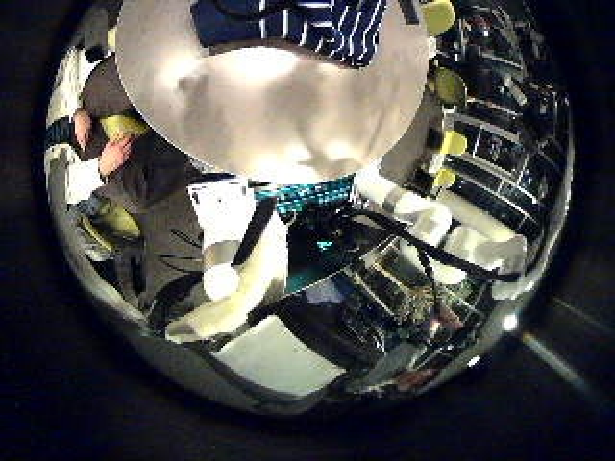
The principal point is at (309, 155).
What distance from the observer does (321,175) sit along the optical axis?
0.323 metres

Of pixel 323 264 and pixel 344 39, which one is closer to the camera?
pixel 344 39

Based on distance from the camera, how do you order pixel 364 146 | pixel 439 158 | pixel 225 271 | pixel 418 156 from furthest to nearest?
1. pixel 439 158
2. pixel 418 156
3. pixel 364 146
4. pixel 225 271

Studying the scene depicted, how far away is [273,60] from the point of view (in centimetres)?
19.8

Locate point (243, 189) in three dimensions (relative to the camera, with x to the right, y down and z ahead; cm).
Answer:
(-14.6, 7.4, 29.8)

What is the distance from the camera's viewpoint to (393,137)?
1.373 ft

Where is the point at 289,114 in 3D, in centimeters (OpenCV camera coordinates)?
(-3.5, -7.1, 24.2)

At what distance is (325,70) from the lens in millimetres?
245

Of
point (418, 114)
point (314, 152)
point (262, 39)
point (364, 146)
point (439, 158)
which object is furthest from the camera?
point (439, 158)

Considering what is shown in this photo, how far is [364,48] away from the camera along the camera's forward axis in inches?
8.51

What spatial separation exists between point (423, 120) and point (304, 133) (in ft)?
8.914

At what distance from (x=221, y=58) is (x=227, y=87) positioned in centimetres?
4.4

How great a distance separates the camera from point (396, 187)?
0.402 metres

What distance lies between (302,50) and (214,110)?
171 millimetres

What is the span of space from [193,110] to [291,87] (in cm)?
15.6

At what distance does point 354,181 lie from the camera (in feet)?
1.576

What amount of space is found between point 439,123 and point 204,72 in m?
3.945

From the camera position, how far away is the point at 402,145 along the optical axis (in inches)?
74.71

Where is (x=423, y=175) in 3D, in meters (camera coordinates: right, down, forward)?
(2.464, 0.437, 2.620)

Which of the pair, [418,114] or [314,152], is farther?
[418,114]

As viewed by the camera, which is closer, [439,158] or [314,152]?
[314,152]

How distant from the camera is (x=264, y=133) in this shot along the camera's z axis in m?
0.232

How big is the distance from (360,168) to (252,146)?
28.1cm
